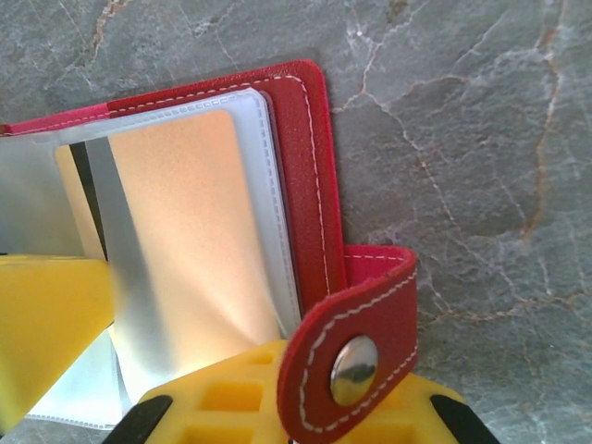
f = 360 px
Operator: The surface at (300,91) is how far from the camera?
Robot: roughly 7.7 centimeters
Operator: Is the separation between the snap strap at (356,324) and the camera under 3.4 centimeters? Write 1 for yes and 0 for no.
Robot: 0
Operator: Estimate the distance from the camera to the card holder at (311,185).
Robot: roughly 8.0 centimeters
Operator: Give me the range from the camera to the surface at (335,142).
Robot: roughly 7.9 centimeters
Operator: Does the tan credit card at (185,222) fall at a range of less than 3.8 centimeters from the camera? Write 1 for yes and 0 for no.
Robot: 0
Operator: distance from the surface at (402,363) to the grey table at (481,139)?
Robot: roughly 4.4 centimeters
